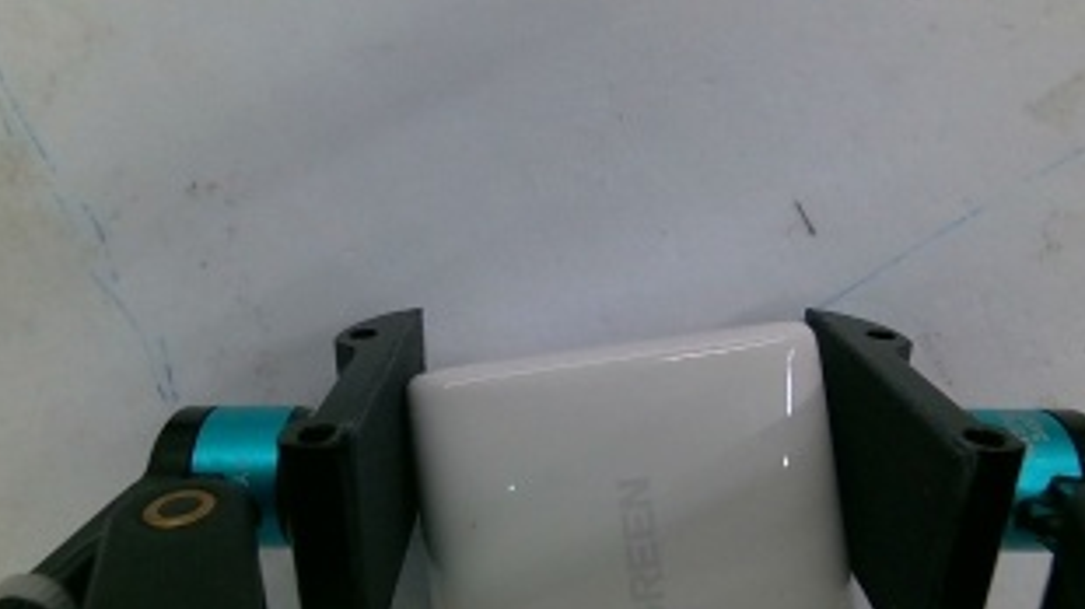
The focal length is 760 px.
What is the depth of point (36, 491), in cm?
10.8
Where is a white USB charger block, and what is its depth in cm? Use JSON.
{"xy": [635, 544], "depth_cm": 7.9}
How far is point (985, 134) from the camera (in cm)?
10.9
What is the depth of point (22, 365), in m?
0.108
